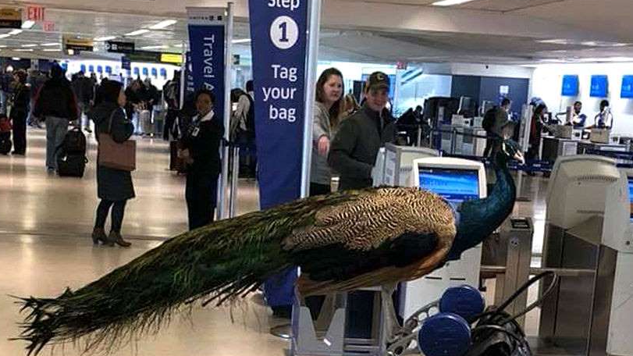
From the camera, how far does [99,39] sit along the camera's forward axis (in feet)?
77.9

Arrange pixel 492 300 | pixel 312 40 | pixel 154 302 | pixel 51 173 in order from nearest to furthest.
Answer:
pixel 154 302 → pixel 312 40 → pixel 492 300 → pixel 51 173

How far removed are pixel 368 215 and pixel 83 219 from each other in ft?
24.9

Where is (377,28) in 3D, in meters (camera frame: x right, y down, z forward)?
(0.86, -2.11, 11.94)

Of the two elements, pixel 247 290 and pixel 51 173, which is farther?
pixel 51 173

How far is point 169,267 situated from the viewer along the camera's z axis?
2.47 meters

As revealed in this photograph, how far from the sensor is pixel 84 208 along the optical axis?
401 inches

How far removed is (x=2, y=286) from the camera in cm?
642

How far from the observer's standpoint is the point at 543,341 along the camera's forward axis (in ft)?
17.8

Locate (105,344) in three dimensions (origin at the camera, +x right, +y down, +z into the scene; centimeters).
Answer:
(-62, 49, 246)

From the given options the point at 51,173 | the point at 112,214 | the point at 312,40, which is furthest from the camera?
the point at 51,173

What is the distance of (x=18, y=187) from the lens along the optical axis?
11.4 meters

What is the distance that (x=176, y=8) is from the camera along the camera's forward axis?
1109 centimetres

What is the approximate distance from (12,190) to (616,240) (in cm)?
864

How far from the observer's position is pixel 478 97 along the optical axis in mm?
27482

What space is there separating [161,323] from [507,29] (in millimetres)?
10386

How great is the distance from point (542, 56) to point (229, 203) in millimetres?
12702

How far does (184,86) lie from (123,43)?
891 cm

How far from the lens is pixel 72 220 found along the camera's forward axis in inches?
366

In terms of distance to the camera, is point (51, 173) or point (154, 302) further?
point (51, 173)

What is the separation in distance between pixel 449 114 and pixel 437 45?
6063mm

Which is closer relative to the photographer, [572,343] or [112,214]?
[572,343]

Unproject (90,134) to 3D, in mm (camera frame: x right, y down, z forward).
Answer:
(-6080, -1163, 22690)
